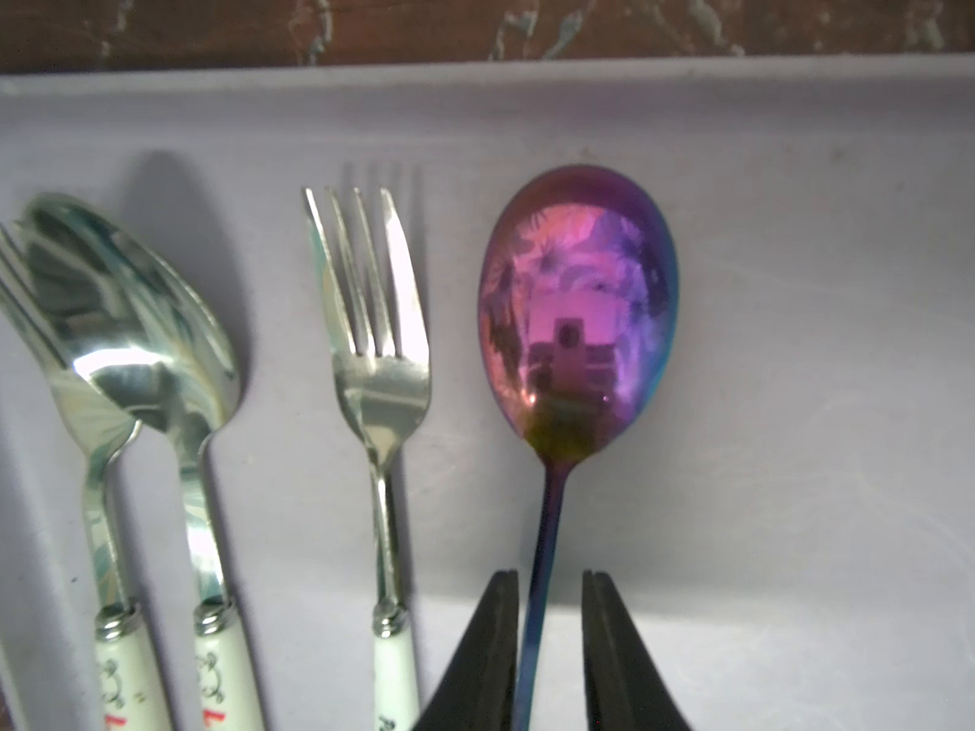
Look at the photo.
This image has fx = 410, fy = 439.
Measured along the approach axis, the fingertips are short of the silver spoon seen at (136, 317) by 15 millimeters.
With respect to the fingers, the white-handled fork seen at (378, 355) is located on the left.
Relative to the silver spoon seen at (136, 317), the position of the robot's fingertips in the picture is lower.
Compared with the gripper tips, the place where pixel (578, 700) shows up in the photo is lower.
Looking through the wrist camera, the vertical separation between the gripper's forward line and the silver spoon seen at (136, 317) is 58 millimeters up.
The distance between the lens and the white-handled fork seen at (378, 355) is 97 millimeters.
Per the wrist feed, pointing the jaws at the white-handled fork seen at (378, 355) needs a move up.
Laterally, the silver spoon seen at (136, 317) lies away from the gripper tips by 84 millimeters left.
